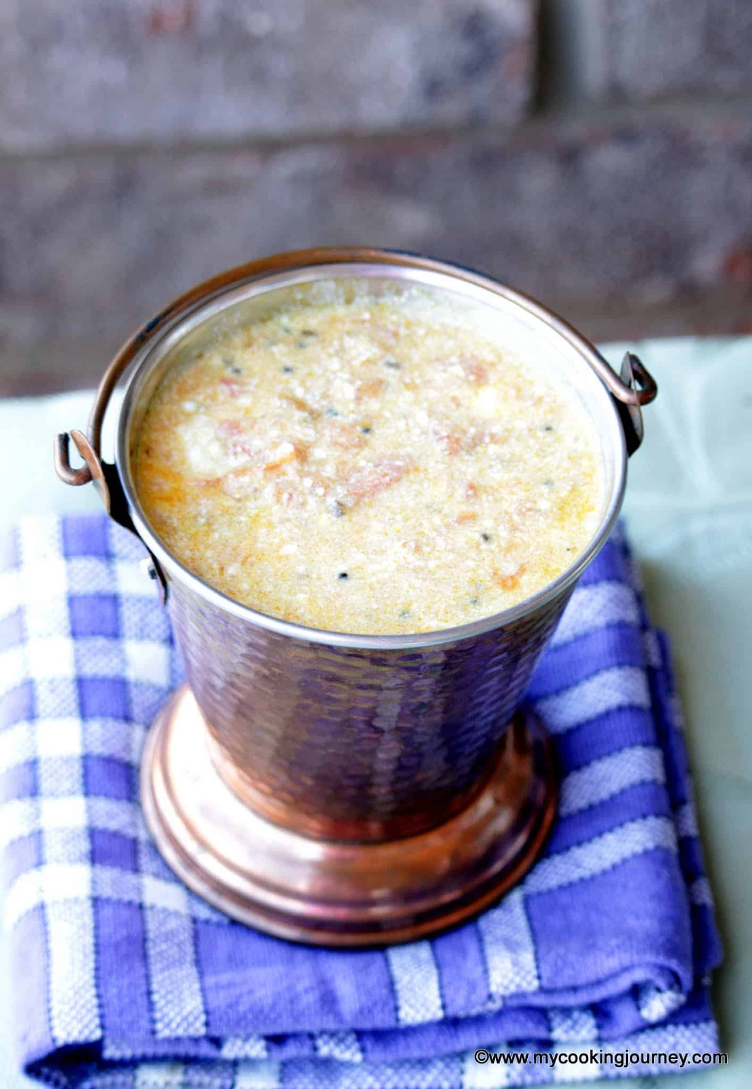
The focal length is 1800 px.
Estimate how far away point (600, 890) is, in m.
0.396
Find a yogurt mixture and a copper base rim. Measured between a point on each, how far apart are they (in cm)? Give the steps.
Yogurt mixture: pixel (368, 467), depth ≈ 36.8 cm
Copper base rim: pixel (340, 868), depth ≈ 40.1 cm
Gap in the image plane ≈ 8.8 cm
Depth gap = 40.1 − 36.8 = 3.3 cm
Total distance = √(gap in the image plane² + depth gap²) = √(8.8² + 3.3²) = 9.4 cm
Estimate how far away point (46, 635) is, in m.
0.434
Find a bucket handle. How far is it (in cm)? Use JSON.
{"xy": [106, 474], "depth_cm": 34.5}
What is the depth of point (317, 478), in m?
0.366
